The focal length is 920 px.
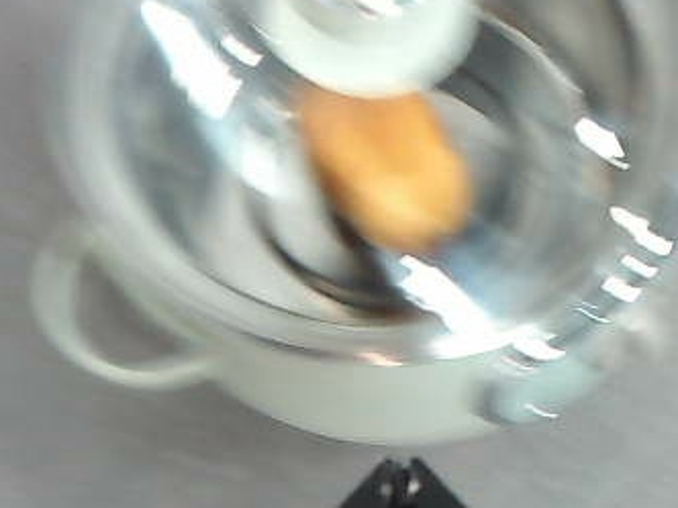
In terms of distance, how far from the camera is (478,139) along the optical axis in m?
0.467

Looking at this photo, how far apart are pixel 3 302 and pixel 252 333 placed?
0.223 metres

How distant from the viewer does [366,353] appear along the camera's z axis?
1.004 feet

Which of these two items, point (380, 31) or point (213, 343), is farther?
point (213, 343)

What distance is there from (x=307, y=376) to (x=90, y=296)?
0.196 m

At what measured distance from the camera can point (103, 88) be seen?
36.9cm

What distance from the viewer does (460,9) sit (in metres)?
0.316

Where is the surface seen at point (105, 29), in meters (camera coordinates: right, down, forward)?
(-0.092, -0.088, 0.380)

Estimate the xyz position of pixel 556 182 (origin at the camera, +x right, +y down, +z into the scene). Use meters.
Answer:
(0.102, -0.034, 0.431)

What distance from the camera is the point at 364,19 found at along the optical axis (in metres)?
0.300

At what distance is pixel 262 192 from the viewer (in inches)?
17.31

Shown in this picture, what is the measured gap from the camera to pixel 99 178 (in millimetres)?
343

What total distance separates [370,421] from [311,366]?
6.0cm

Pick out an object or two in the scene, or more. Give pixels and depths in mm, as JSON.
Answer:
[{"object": "potato", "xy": [386, 166], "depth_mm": 386}]

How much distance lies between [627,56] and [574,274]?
11.0 centimetres

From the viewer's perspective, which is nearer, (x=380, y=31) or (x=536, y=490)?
(x=380, y=31)

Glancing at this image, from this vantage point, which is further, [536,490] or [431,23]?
[536,490]

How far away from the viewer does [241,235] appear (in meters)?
0.422
